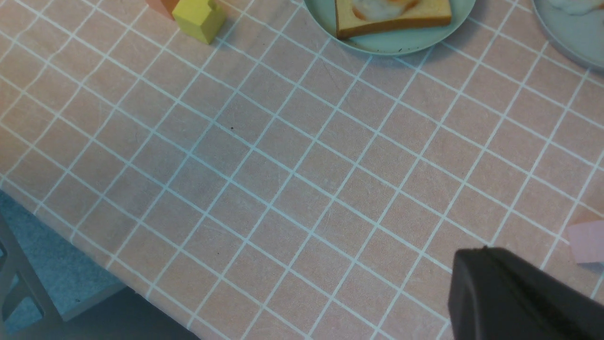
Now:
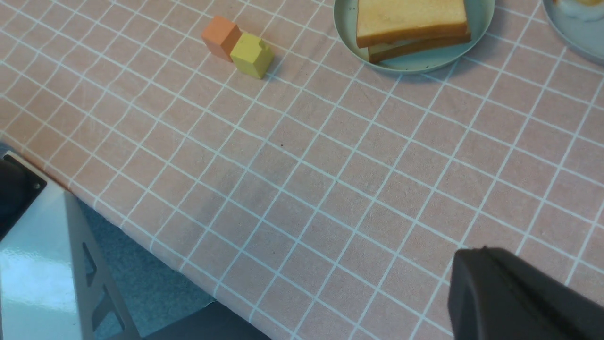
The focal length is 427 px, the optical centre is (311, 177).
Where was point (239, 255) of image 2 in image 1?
[178, 254]
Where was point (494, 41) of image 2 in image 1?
[475, 27]
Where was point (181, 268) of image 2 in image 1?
[108, 266]
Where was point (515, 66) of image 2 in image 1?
[493, 58]
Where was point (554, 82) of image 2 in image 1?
[532, 80]
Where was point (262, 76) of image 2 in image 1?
[211, 41]
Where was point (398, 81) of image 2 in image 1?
[368, 63]
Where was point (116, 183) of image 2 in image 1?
[29, 160]
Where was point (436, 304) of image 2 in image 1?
[392, 316]
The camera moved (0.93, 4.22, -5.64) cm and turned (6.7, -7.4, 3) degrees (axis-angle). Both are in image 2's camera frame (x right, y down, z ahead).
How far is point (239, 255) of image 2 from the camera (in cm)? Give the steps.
Match in image 1: (178, 254)
Lens distortion: small
Corrected for the turn = (178, 254) rotated by (-6.7, 7.4, -3) degrees = (239, 309)
Parallax in y = 309 - 255 = 54 px
Pixels from centre = 309 - 177 = 132 px
Depth = (focal length * move down - pixels from centre * move ahead) / parallax = (427 * 4.22 - 132 * (-5.64)) / 54 = (1801.94 - (-744.48)) / 54 = 2546.42 / 54 = 47.2 cm
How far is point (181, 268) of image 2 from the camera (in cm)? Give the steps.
Match in image 1: (108, 266)
Lens distortion: small
Corrected for the turn = (108, 266) rotated by (-6.7, 7.4, -3) degrees = (173, 323)
Parallax in y = 323 - 268 = 55 px
Pixels from centre = 323 - 177 = 146 px
Depth = (focal length * move down - pixels from centre * move ahead) / parallax = (427 * 4.22 - 146 * (-5.64)) / 55 = (1801.94 - (-823.44)) / 55 = 2625.38 / 55 = 47.7 cm
